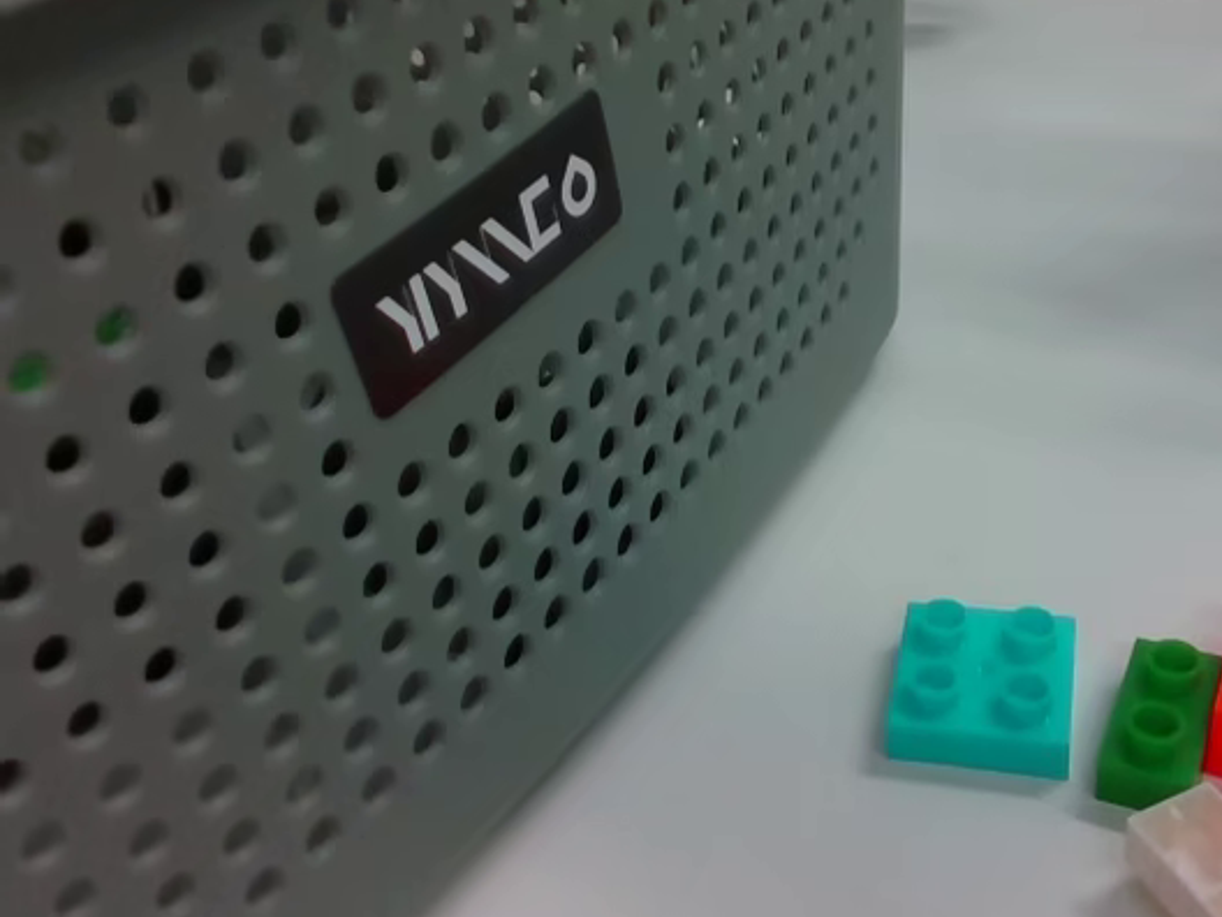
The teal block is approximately 3.1 cm in width.
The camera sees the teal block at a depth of 25.1 cm.
